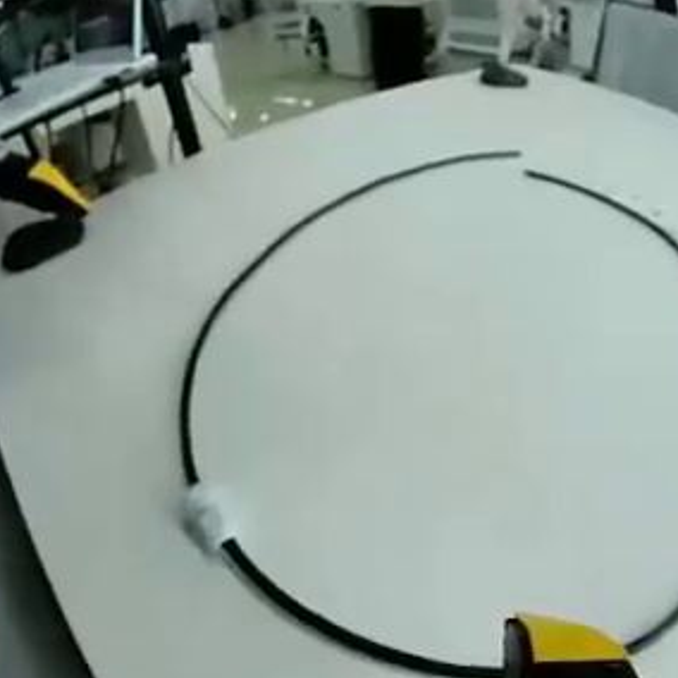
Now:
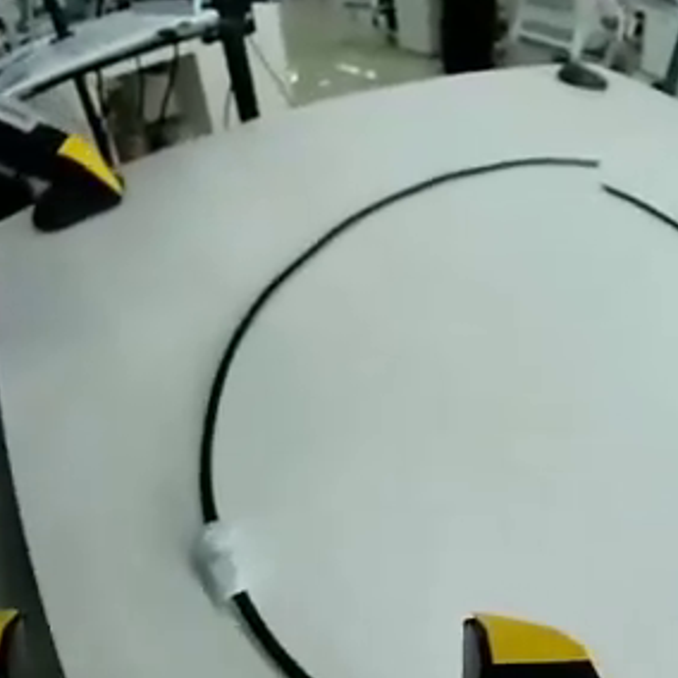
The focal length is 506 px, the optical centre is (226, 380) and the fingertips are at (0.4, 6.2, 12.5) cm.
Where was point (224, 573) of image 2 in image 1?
[211, 525]
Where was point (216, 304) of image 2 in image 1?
[179, 310]
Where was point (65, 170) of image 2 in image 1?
[37, 191]
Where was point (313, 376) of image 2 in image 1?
[274, 356]
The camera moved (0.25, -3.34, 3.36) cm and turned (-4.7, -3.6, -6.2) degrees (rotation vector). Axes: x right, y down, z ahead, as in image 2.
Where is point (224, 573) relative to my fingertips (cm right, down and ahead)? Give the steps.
Match in image 1: (211, 525)
Lens distortion: small
Corrected for the turn = (211, 525) rotated by (4.7, 3.6, 6.2) degrees = (230, 480)
Parallax in y = 480 - 573 = -93 px
Pixels from centre = 480 - 380 = 100 px
Depth = (focal length * move down - pixels from centre * move ahead) / parallax = (506 * (-3.34) - 100 * 3.36) / (-93) = (-1690.04 - 336) / (-93) = -2026.04 / (-93) = 21.8 cm
Right of the camera ≈ -0.1 cm
Down from the camera ≈ 8.8 cm
From the fingertips = (right, down, depth) - fingertips = (-0.1, 8.8, 21.8) - (0.4, 6.2, 12.5) = (-0.5, 2.6, 9.3) cm
Would the fingertips close on that exact spot? no
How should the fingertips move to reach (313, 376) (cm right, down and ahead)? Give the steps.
Match in image 1: (274, 356)
Lens distortion: small
Corrected for the turn = (274, 356) rotated by (4.7, 3.6, 6.2) degrees = (311, 321)
Parallax in y = 321 - 376 = -55 px
Pixels from centre = 321 - 380 = -59 px
Depth = (focal length * move down - pixels from centre * move ahead) / parallax = (506 * (-3.34) - (-59) * 3.36) / (-55) = (-1690.04 - (-198.24)) / (-55) = -1491.8 / (-55) = 27.1 cm
Right of the camera = (x - centre x) * depth / focal length = (313 - 226) * 27.1 / 506 = 4.7 cm
Down from the camera = (y - centre y) * depth / focal length = (376 - 380) * 27.1 / 506 = -0.2 cm
From the fingertips = (right, down, depth) - fingertips = (4.7, -0.2, 27.1) - (0.4, 6.2, 12.5) = (4.3, -6.4, 14.6) cm
Would the fingertips close on that exact spot? no
